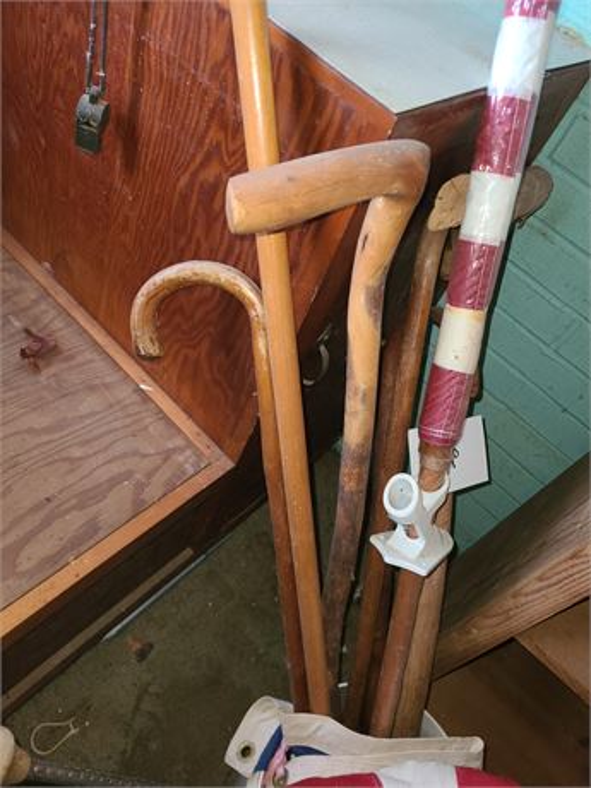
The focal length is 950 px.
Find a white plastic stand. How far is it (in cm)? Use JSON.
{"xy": [420, 521], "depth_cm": 94.3}
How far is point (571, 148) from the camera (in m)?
1.089
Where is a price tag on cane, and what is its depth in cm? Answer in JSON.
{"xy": [463, 456], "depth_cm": 109.9}
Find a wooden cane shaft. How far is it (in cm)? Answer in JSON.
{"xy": [393, 444], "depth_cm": 110.1}
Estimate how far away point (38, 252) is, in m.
1.406
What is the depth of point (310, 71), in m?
0.886
